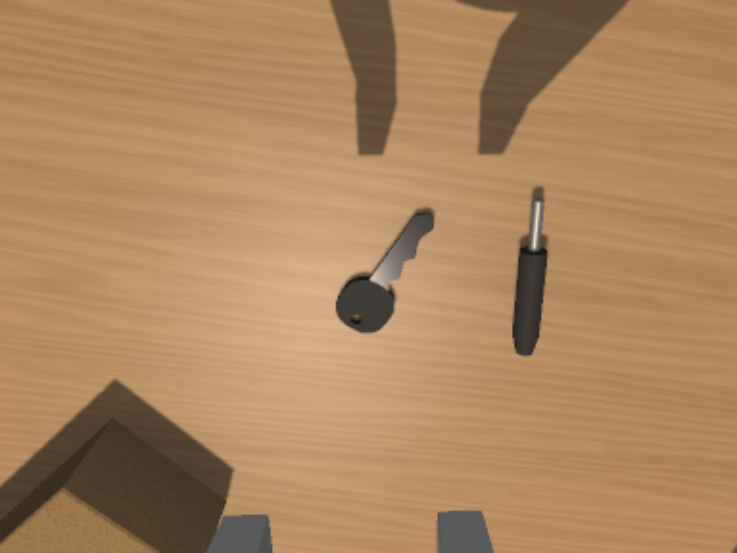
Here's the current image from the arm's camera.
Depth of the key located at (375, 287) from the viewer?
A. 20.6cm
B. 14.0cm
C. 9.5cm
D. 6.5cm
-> A
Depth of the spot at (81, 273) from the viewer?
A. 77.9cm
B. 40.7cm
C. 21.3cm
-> C
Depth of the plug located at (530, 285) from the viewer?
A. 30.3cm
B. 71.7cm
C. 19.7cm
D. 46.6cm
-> C
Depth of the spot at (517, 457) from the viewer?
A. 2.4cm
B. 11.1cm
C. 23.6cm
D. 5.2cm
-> C
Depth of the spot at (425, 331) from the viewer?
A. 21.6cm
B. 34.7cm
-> A
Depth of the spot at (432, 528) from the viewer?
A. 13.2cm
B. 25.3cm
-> B
